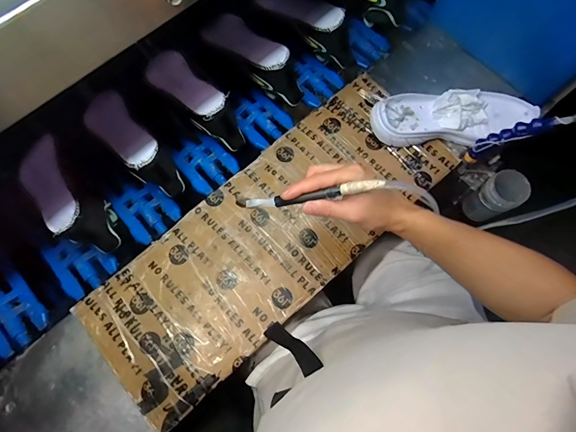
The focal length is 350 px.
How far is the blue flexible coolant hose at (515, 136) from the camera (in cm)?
57.0
